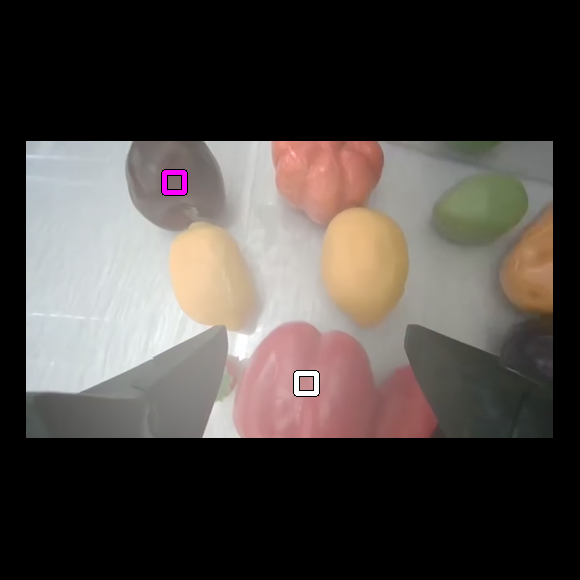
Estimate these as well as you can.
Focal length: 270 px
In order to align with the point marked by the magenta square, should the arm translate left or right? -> Pretty sure it's left.
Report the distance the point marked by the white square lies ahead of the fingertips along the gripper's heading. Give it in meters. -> Something like 0.012 m.
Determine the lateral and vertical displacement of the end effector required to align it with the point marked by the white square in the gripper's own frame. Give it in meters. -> Just 0.003 m to the left and 0.033 m down.
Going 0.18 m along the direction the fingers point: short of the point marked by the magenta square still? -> Nope.
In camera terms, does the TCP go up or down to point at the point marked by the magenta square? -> Shift up, then it points at the point marked by the magenta square.
